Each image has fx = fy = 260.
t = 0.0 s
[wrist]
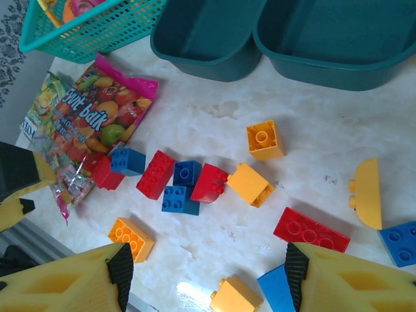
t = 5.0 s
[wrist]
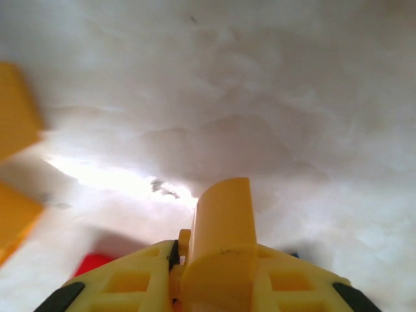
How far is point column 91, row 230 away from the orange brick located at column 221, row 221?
roughly 86 millimeters
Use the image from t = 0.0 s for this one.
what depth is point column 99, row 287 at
roughly 68 millimeters
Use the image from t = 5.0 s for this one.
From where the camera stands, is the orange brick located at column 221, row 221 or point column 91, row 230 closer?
the orange brick located at column 221, row 221
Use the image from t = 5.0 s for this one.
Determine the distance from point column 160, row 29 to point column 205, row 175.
roughly 63 millimeters
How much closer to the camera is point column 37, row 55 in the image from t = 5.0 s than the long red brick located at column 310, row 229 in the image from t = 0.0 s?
149 millimeters
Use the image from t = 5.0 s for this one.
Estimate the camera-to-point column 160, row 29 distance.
roughly 95 millimeters
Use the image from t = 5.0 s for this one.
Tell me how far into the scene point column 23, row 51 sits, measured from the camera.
roughly 97 millimeters
